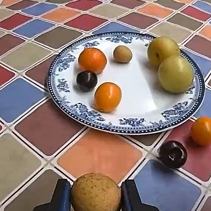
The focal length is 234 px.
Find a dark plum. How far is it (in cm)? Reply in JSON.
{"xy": [173, 154], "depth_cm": 22.1}
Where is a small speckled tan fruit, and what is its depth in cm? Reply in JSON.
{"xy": [96, 197], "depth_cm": 10.5}
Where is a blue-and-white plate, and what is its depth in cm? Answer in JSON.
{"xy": [136, 119], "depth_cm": 26.6}
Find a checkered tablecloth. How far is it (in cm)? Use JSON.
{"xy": [98, 157], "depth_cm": 24.7}
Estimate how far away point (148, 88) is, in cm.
31.0
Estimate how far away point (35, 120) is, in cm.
28.3
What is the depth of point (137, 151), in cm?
25.1
